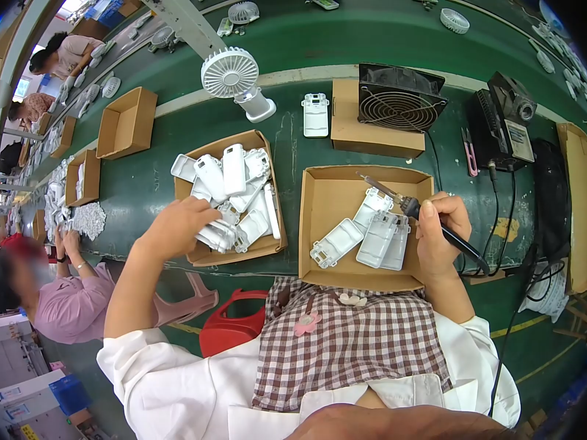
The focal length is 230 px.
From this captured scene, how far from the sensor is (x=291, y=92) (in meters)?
0.424

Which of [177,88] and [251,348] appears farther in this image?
[177,88]

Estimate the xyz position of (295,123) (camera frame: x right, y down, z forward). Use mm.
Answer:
(6, -192, 423)

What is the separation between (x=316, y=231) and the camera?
41.1cm

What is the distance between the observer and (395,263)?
364 mm

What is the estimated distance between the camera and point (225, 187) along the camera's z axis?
38.8cm

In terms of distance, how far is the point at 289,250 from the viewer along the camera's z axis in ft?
1.391

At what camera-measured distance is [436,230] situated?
212 mm

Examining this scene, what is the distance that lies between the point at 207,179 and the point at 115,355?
344 millimetres

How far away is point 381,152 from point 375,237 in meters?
0.154

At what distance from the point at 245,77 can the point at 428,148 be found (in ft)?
1.176

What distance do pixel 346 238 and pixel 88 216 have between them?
0.812 meters

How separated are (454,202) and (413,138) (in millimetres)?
170

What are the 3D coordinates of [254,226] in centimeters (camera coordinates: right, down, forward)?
(-6.9, 1.2, 39.9)

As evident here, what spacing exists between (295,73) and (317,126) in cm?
15.0

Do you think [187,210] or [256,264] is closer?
[187,210]

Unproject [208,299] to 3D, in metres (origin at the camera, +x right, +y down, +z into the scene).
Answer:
(-0.481, 0.457, 1.174)

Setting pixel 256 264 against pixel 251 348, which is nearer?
pixel 251 348

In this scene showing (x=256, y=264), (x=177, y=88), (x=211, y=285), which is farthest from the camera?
(x=211, y=285)

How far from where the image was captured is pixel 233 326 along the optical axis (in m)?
0.783

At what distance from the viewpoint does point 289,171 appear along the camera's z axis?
0.424 m

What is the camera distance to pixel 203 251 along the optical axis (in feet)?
1.488

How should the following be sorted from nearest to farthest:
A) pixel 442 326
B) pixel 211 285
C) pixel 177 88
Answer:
pixel 442 326
pixel 177 88
pixel 211 285
